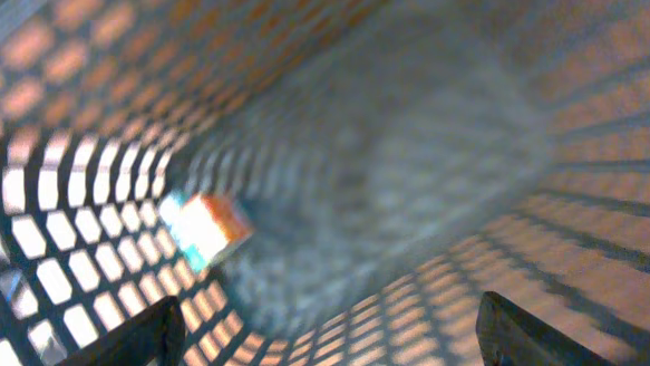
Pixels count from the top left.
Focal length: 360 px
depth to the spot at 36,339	21 centimetres.
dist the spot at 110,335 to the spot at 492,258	27 centimetres.
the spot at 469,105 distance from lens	35 centimetres.
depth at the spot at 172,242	36 centimetres.
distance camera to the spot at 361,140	37 centimetres.
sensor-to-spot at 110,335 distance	7 centimetres.
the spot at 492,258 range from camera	27 centimetres.
